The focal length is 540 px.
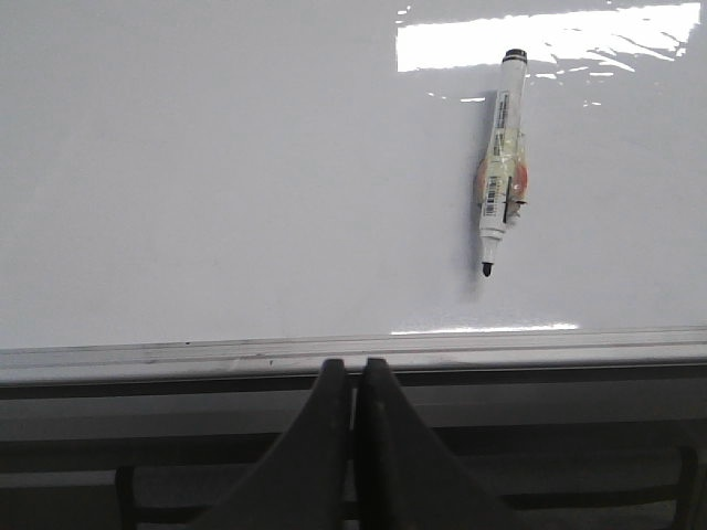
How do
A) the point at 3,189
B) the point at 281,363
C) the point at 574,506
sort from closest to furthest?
the point at 281,363, the point at 3,189, the point at 574,506

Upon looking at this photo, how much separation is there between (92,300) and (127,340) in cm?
3.2

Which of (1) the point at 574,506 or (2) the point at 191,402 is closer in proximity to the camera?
(2) the point at 191,402

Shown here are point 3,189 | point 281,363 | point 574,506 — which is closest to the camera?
point 281,363

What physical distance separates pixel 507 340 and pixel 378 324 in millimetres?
74

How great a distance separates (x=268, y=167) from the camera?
33.5cm

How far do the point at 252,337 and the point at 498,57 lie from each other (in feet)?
0.768

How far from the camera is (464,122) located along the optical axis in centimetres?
34.3

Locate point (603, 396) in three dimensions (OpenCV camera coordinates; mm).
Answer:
(148, 92, 327)

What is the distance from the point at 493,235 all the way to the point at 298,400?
0.475ft

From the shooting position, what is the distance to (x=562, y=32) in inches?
14.09

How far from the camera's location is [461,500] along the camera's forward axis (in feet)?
0.220

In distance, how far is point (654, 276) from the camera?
32.3 cm

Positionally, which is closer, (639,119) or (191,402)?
(191,402)

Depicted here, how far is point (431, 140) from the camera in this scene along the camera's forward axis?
0.340 metres

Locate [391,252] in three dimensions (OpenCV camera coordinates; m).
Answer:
(0.022, 0.006, 0.324)

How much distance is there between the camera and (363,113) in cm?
34.4

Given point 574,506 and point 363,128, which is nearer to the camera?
point 363,128

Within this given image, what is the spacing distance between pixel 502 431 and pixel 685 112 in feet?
0.771

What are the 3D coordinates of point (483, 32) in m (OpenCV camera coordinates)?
(0.084, -0.137, 0.358)

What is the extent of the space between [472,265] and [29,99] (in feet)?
0.961

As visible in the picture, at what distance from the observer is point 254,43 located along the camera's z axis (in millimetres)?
355

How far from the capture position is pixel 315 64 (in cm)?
35.2
